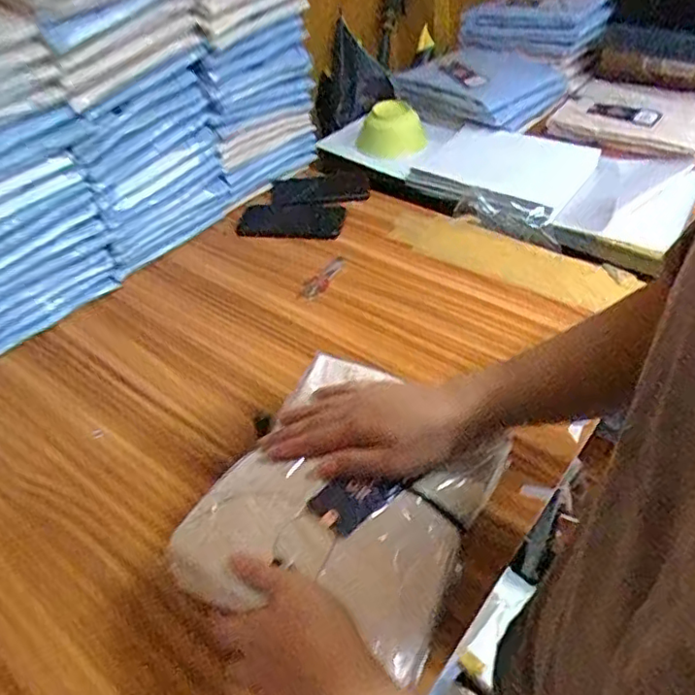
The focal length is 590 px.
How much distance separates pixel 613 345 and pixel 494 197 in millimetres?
477

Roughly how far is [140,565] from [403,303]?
0.47 meters

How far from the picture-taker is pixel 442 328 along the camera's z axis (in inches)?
30.68

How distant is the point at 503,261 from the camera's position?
859 mm

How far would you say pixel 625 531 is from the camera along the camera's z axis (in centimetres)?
29.4

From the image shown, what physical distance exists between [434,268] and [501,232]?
12.4 centimetres

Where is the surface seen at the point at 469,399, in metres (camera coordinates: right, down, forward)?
(0.105, 0.045, 0.506)

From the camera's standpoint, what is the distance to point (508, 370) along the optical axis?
1.670 feet

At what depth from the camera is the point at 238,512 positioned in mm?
496

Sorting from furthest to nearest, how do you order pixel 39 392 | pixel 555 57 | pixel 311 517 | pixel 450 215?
pixel 555 57 > pixel 450 215 > pixel 39 392 > pixel 311 517

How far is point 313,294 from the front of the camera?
82.9 cm

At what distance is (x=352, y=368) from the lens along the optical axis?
613mm

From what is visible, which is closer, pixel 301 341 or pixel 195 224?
pixel 301 341

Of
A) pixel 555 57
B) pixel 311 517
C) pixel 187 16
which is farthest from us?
pixel 555 57

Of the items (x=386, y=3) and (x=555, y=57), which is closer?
(x=555, y=57)

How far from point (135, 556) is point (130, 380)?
0.23 meters

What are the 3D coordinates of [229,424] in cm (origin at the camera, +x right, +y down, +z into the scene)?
(-13.7, 9.0, 68.1)

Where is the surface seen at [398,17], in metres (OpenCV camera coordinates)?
(0.126, -0.816, 1.450)

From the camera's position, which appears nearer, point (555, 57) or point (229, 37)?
point (229, 37)

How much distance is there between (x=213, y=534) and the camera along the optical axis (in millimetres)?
485

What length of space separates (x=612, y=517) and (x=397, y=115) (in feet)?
3.10

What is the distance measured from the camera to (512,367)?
509 mm

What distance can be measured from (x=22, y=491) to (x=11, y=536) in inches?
1.93
